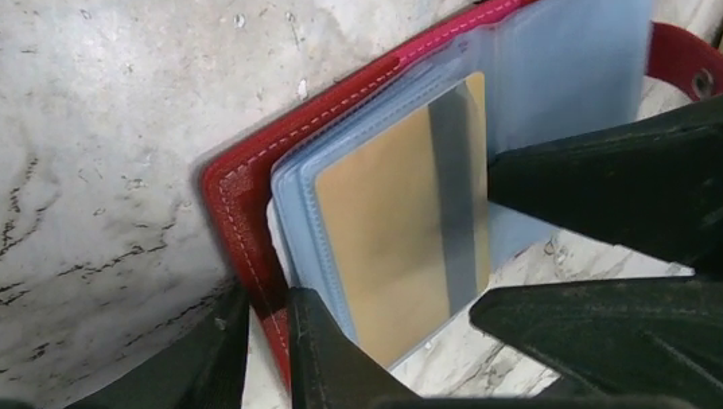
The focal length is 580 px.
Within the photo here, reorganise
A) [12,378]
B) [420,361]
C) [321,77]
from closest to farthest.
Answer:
[12,378] < [321,77] < [420,361]

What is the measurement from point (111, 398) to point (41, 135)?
0.049 meters

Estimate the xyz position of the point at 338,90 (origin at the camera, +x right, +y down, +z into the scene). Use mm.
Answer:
(-6, -26, 136)

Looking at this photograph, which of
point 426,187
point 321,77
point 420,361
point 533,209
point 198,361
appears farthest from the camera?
point 420,361

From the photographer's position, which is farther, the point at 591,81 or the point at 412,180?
the point at 591,81

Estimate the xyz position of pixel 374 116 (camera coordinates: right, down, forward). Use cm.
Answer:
(0.3, -2.0, 13.7)

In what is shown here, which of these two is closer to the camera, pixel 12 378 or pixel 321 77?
pixel 12 378

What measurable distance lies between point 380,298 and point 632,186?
0.078 m

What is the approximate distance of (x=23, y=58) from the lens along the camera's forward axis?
89 mm

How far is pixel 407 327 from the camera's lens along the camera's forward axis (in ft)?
0.592

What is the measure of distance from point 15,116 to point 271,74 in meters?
0.052

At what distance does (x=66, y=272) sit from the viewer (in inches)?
4.34

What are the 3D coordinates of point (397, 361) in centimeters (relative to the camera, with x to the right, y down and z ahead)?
(1.1, 5.0, 18.5)

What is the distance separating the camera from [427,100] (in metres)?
0.142

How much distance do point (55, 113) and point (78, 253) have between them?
29 millimetres

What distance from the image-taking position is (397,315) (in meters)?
0.174

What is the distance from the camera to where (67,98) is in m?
0.097

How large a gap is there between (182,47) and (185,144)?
0.020 m

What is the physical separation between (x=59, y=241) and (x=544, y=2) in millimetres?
135

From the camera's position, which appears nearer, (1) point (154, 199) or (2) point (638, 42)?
(1) point (154, 199)

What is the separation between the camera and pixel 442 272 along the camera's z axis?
18.0 cm

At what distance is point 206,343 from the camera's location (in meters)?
0.098

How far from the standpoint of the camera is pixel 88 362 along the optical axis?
0.403 ft
